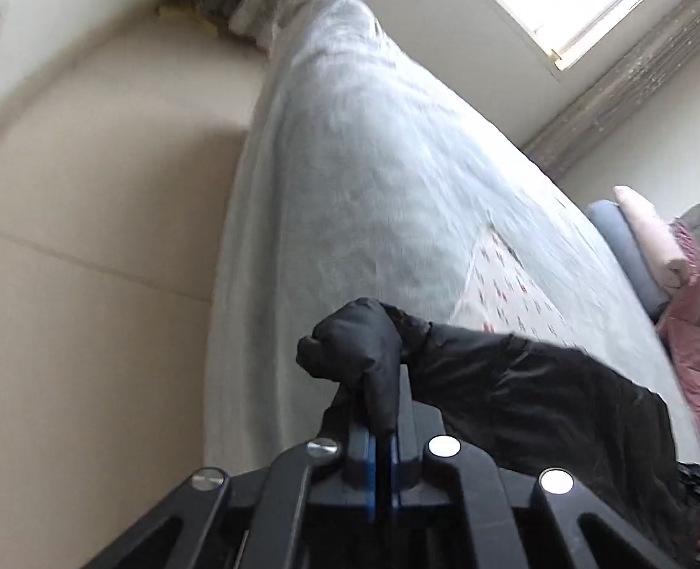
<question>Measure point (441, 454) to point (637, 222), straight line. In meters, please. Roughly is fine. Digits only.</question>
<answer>1.78</answer>
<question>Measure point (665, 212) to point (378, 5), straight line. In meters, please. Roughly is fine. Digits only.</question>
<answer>2.26</answer>
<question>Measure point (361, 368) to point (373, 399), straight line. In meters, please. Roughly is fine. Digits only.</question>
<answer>0.01</answer>
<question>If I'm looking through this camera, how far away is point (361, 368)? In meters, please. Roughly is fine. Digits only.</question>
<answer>0.10</answer>
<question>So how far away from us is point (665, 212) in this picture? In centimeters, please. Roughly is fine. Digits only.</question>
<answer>172</answer>
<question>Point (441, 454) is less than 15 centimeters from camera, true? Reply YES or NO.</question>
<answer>YES.</answer>
